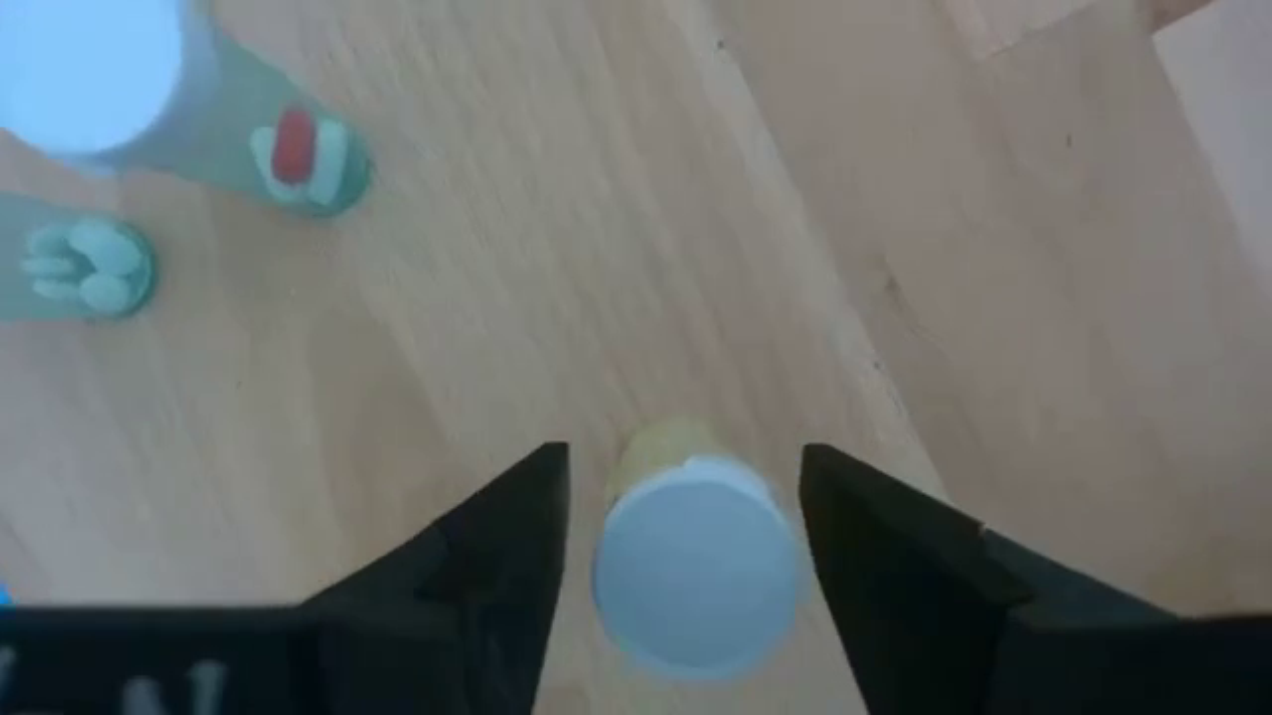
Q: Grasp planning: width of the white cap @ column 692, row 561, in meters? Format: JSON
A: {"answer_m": 0.026}
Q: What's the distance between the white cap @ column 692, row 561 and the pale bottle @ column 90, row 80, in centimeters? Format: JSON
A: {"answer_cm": 9.3}
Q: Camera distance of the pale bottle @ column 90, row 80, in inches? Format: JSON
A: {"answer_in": 3.0}
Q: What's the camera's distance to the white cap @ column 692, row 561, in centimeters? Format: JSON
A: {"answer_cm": 8.1}
